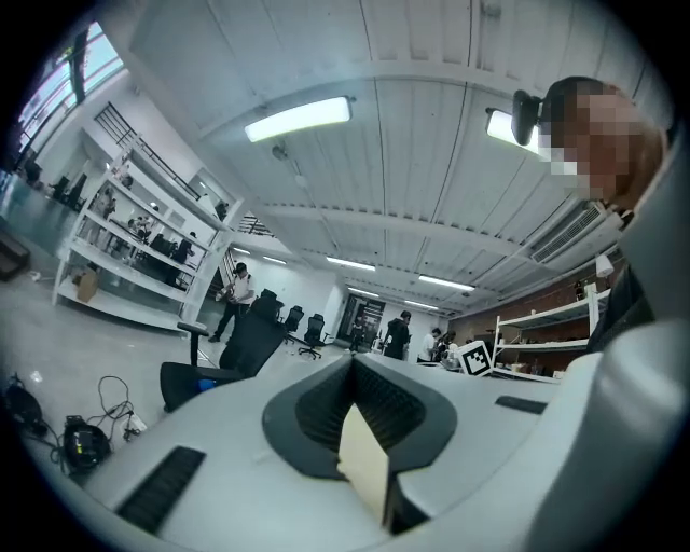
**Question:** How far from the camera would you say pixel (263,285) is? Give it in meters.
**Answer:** 5.311m

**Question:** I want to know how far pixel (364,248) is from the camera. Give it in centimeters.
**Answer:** 378.9cm

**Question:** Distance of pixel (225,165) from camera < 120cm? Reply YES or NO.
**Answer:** NO

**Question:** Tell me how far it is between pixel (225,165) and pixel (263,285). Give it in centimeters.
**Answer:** 400.2cm

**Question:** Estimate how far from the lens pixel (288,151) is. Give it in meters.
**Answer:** 1.797m

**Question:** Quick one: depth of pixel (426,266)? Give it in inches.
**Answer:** 142.1in

